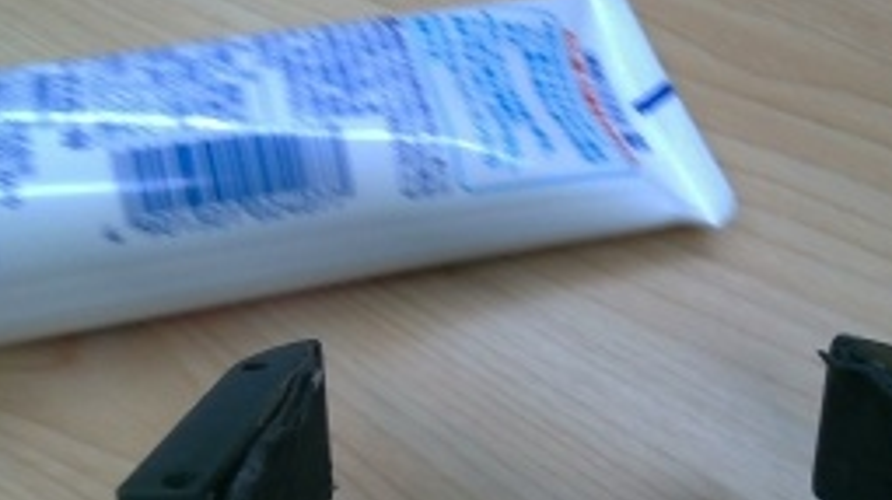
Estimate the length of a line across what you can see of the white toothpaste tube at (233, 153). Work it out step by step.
Actual size ≈ 4.0 cm
Opposite edges: (217, 41), (253, 294)
Apparent size = √((253 - 217)² + (294 - 41)²) = 256 px
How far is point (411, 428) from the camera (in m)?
0.124
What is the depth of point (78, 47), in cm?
16.1
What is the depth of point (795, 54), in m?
0.163
